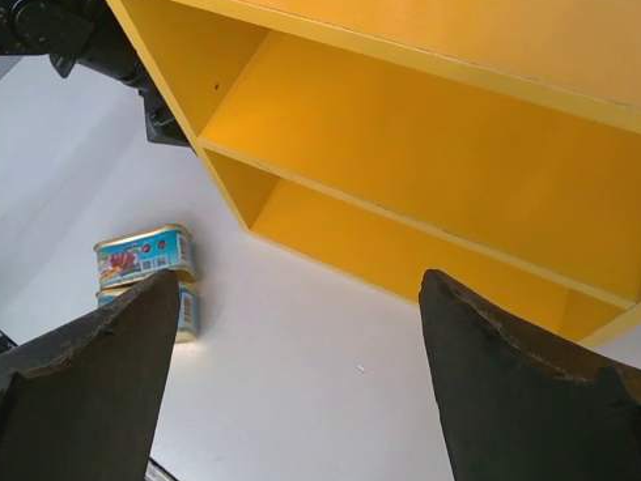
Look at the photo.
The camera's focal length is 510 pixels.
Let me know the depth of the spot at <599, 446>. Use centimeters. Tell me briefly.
Close to 6.4 cm.

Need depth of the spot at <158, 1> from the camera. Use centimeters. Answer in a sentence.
The spot at <158, 1> sits about 30.0 cm away.

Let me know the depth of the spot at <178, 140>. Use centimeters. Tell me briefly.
Approximately 54.9 cm.

